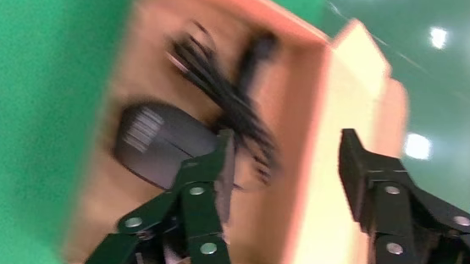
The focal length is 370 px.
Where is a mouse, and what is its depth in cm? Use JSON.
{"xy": [163, 138], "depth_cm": 29.4}
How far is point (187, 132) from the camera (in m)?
0.304
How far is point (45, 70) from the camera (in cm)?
26.6
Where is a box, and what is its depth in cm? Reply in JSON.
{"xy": [292, 239], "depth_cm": 35.2}
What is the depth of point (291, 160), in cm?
36.5
